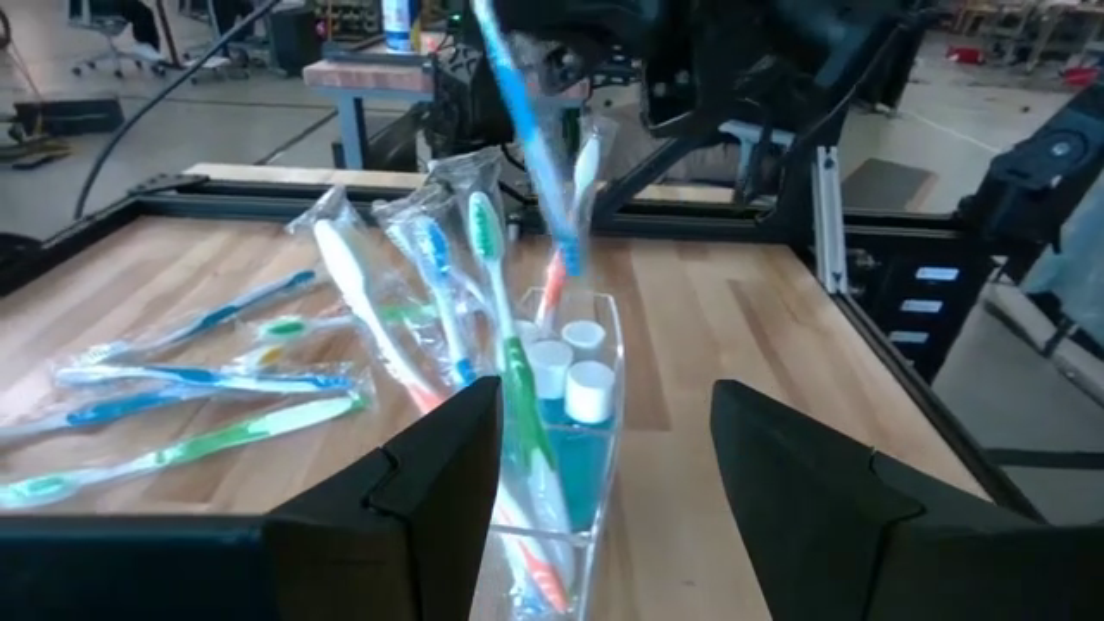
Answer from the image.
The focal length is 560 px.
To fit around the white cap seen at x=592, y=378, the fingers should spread 21 millimeters.
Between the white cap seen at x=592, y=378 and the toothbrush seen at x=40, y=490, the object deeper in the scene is the toothbrush.
